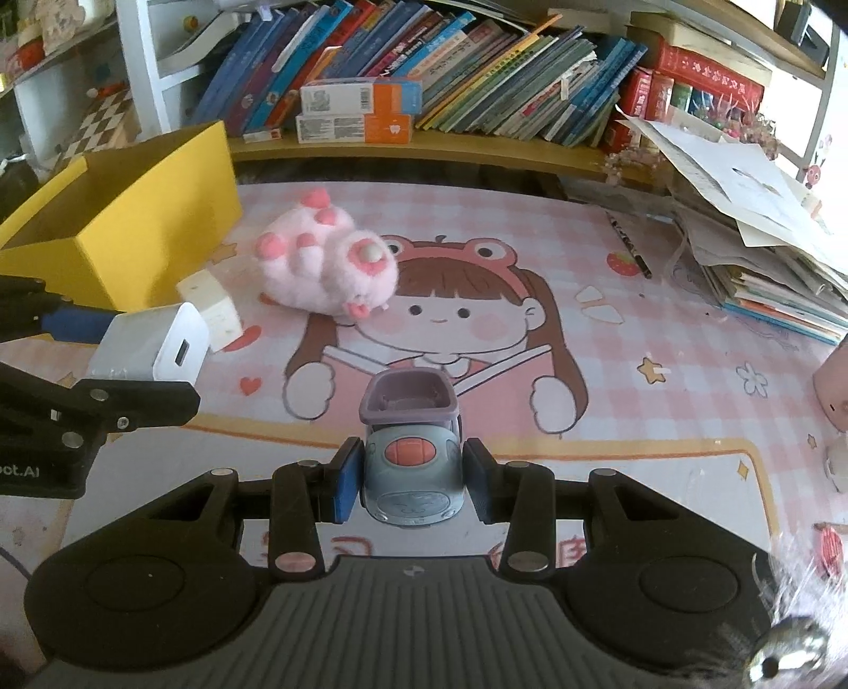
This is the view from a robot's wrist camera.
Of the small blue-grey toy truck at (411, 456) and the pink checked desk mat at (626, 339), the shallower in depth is the small blue-grey toy truck.
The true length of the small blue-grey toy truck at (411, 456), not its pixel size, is 2 inches.
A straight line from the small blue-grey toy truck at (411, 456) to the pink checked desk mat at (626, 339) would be 10 inches long.
